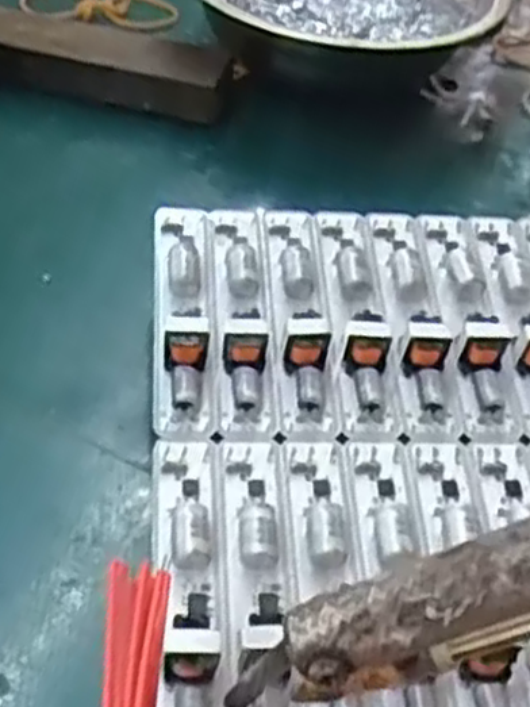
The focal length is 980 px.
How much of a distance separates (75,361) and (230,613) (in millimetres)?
87

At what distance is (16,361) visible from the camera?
0.26m

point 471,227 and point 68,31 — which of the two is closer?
point 471,227

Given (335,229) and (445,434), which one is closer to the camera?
(445,434)

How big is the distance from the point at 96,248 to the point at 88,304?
0.03 metres

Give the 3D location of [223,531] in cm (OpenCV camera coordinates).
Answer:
(-0.9, 3.9, 22.0)

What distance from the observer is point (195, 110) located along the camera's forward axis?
349mm

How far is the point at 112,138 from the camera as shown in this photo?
0.34 metres

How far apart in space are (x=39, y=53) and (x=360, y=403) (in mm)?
195

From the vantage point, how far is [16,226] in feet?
0.99

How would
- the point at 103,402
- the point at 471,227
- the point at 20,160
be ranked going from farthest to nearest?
the point at 20,160
the point at 471,227
the point at 103,402

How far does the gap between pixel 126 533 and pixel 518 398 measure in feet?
0.34

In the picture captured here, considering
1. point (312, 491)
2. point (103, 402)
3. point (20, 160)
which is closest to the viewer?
point (312, 491)

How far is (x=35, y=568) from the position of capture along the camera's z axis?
21.8 cm

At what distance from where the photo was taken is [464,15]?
389 mm

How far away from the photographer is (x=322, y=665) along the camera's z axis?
0.527 ft

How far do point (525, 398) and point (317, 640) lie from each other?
0.360 ft

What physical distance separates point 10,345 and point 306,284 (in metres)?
0.08

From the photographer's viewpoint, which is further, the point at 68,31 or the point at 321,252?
the point at 68,31

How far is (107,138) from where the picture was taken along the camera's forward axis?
341 mm

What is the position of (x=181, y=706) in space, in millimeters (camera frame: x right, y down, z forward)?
(-16, 67, 192)

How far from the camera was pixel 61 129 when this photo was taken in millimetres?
345

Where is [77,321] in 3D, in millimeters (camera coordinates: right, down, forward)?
(-53, -9, 275)
